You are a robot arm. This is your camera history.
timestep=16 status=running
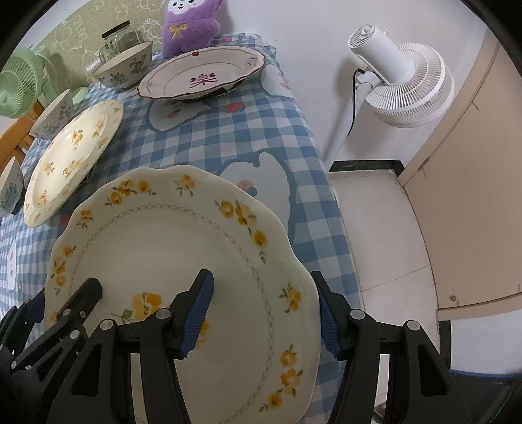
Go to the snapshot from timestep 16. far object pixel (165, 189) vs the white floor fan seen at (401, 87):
The white floor fan seen at (401, 87)
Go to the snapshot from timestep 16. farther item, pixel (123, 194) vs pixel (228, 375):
Pixel (123, 194)
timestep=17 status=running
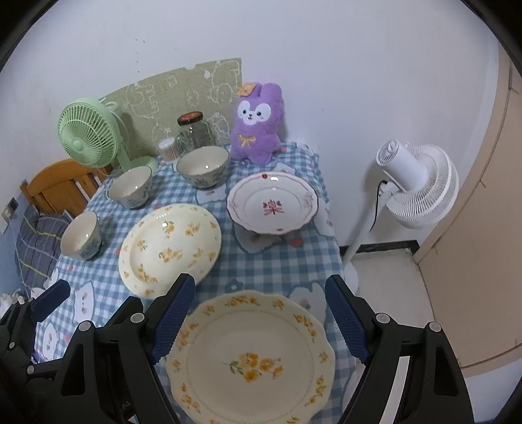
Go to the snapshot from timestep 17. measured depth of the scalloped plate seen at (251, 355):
22.8 cm
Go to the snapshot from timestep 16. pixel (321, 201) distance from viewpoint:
15.0 cm
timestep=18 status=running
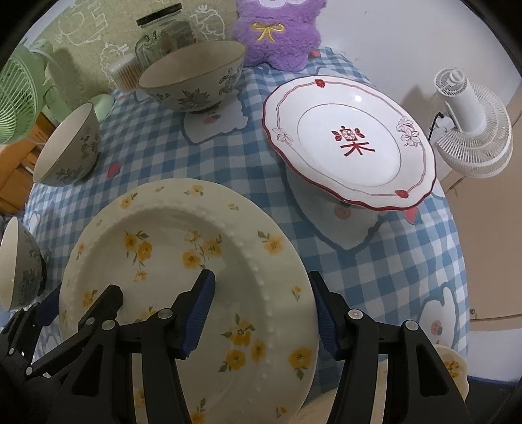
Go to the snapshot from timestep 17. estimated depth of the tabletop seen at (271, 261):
33.1 cm
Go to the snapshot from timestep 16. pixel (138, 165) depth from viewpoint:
17.1 cm
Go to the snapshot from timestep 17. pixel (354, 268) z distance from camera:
103.0 cm
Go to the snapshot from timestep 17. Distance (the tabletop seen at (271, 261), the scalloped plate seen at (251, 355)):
15.7 cm
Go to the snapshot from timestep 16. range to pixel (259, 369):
9.3 cm
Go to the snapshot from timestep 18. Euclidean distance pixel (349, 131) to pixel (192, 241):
18.4 cm
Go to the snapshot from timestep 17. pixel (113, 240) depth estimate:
38.3 cm
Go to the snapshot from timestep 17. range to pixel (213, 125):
54.9 cm
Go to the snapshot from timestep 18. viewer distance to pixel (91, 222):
12.7 cm
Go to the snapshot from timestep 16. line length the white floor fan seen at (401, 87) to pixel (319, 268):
48.3 cm
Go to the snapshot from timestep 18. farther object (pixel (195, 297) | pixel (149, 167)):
Pixel (149, 167)
